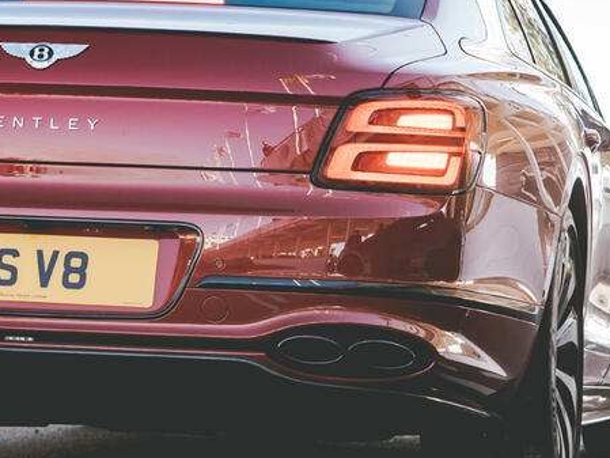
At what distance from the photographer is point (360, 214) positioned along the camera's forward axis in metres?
4.25

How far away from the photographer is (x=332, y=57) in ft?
14.2

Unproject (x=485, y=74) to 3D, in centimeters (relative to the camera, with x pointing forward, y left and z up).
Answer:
(466, -46, 39)

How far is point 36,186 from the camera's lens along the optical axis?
428 cm

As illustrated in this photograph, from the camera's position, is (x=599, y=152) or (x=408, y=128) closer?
(x=408, y=128)

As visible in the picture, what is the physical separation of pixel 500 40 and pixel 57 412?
1662mm

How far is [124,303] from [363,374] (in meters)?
0.58

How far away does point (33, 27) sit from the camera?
4.41 m

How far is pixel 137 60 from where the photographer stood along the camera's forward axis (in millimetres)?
4333

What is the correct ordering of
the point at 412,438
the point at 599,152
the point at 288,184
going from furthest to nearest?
the point at 412,438 > the point at 599,152 > the point at 288,184

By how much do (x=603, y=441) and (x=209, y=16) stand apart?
151 inches

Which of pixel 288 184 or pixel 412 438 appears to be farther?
pixel 412 438

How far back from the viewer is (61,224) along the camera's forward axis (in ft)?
14.0

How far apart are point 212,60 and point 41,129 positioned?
0.44 m

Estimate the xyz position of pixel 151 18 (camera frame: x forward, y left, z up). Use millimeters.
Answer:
(4484, 377, 517)

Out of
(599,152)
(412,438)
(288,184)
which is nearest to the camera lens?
(288,184)

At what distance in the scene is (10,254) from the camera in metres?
4.33

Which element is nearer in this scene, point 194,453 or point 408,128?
point 408,128

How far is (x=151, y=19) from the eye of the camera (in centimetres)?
447

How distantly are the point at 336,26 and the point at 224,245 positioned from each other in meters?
0.68

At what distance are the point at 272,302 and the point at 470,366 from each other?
0.53 meters

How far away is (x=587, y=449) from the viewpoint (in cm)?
792

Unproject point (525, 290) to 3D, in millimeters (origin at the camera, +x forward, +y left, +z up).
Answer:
(4647, -550, -152)
